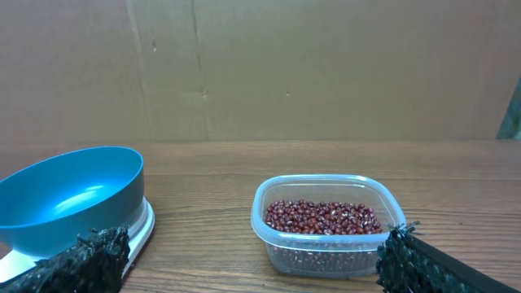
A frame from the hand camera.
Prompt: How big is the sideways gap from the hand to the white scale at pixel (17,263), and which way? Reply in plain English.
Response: The side-to-side move that centers the gripper on the white scale at pixel (17,263) is 27.9 cm left.

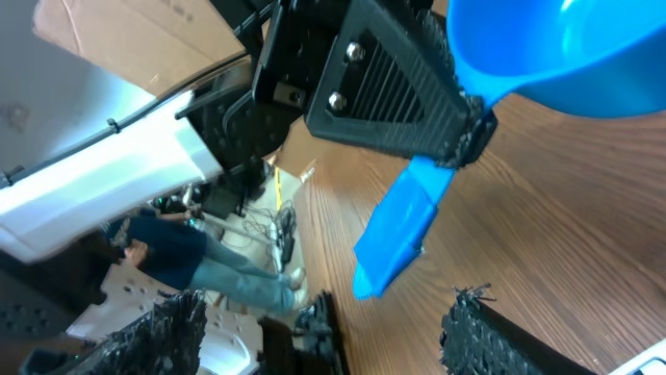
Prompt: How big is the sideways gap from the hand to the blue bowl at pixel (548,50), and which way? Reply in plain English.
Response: The side-to-side move that centers the gripper on the blue bowl at pixel (548,50) is 7.6 cm right.

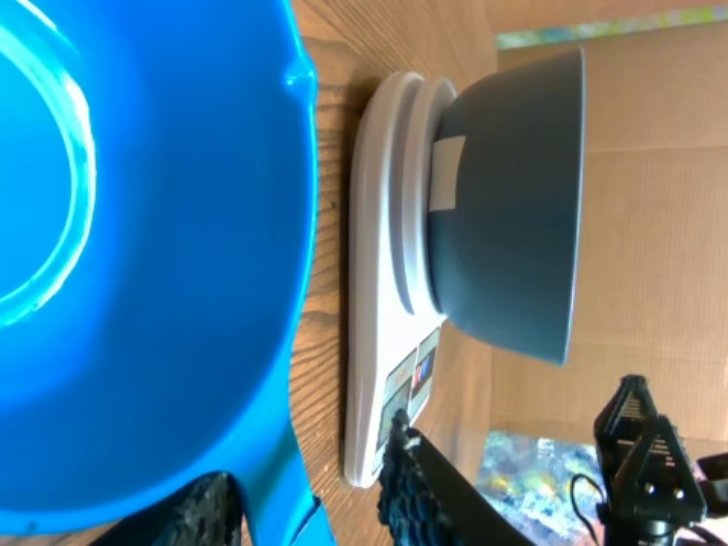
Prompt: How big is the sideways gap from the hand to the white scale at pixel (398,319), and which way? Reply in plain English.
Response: The side-to-side move that centers the gripper on the white scale at pixel (398,319) is 3.9 cm right.

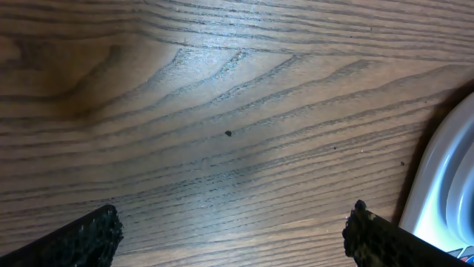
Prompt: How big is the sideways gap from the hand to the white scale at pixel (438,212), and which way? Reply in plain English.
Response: The side-to-side move that centers the gripper on the white scale at pixel (438,212) is 16.9 cm right.

